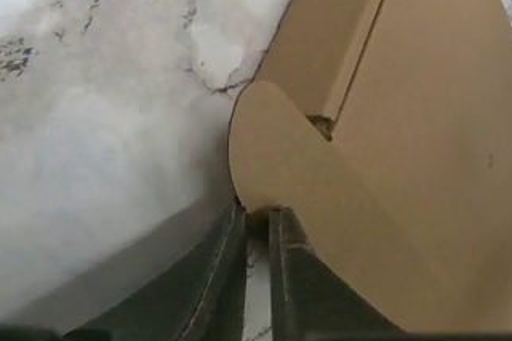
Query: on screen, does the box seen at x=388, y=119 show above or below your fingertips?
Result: Above.
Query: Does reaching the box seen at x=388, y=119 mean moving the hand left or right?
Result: Right.
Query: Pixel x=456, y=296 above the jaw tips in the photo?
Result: No.
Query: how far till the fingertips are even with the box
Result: 6.5cm.
